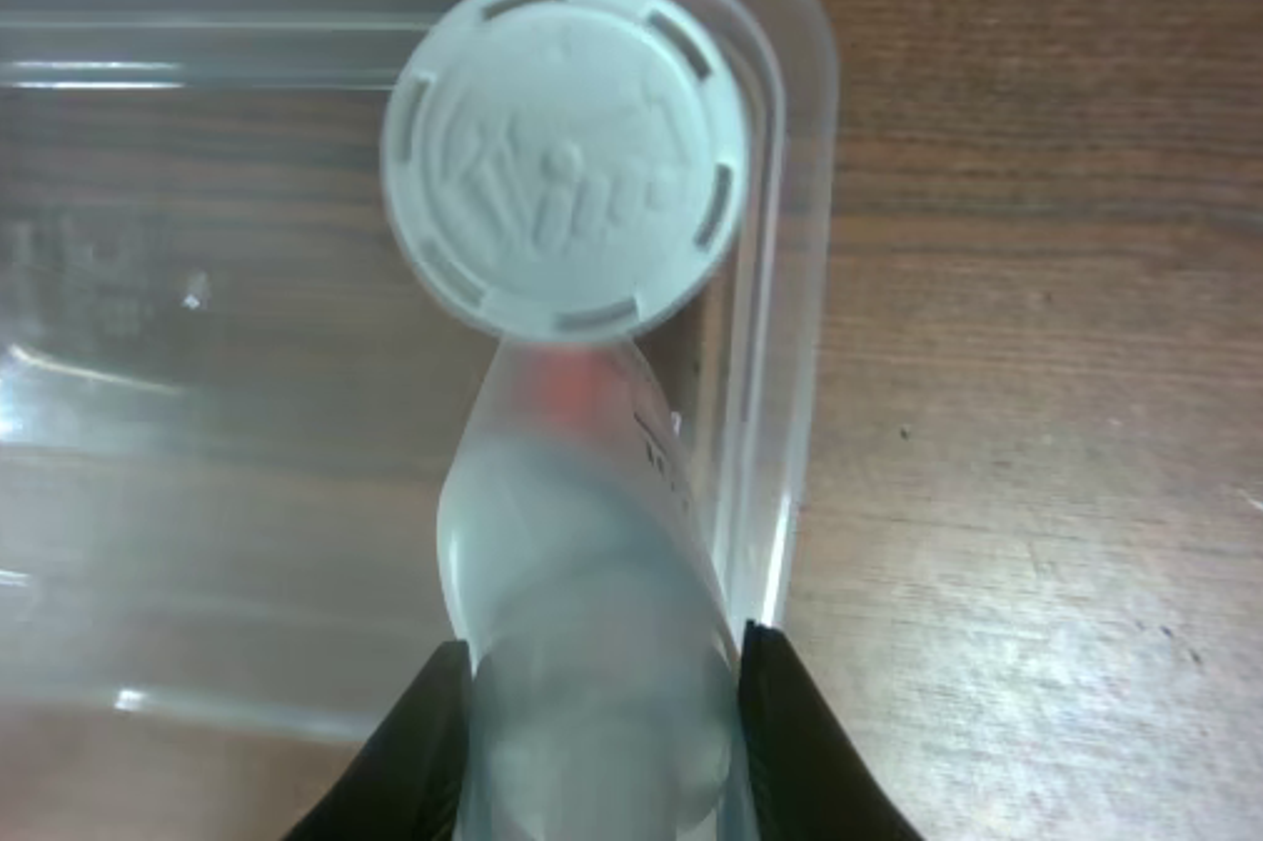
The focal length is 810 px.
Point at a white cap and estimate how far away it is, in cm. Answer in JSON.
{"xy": [562, 121], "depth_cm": 7.3}
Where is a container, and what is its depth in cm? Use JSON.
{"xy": [131, 370], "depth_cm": 24.9}
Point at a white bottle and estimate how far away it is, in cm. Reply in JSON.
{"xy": [575, 565], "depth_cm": 9.3}
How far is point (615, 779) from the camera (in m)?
0.076
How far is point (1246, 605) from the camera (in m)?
0.213
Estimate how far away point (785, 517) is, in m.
0.227
